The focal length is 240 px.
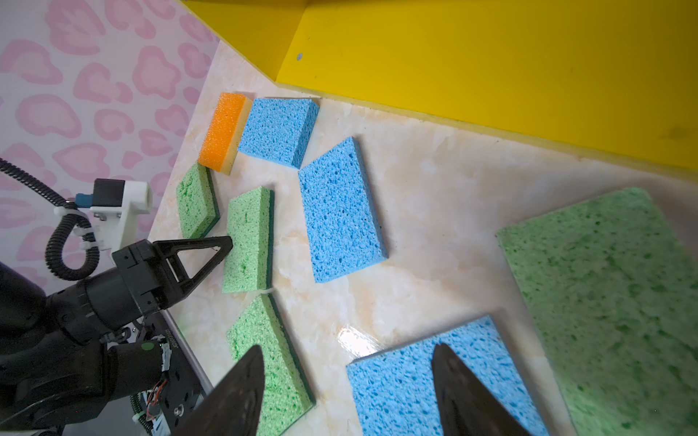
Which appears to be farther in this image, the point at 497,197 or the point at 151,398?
the point at 151,398

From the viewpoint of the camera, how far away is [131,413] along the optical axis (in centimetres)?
39.5

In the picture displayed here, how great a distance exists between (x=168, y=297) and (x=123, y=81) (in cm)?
45.9

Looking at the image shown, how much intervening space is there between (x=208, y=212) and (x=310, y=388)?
10.36 inches

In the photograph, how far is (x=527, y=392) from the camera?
0.454 feet

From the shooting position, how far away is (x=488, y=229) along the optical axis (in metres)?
0.177

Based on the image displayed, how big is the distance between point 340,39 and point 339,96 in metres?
0.069

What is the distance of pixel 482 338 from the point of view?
6.08 inches

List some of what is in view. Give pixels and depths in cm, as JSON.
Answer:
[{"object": "light blue sponge", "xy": [397, 392], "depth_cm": 17.6}]

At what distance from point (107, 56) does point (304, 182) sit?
0.494 meters

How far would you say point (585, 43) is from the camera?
0.510 feet

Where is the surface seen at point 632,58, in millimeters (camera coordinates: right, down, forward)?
(166, -88, 142)

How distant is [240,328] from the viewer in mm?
275

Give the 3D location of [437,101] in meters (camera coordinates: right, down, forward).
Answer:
(0.075, -0.092, 0.203)

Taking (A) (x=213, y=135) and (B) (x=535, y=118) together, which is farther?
(A) (x=213, y=135)

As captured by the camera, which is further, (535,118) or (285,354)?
(285,354)

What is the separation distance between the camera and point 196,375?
12.92 inches

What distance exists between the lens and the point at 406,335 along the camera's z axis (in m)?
0.194
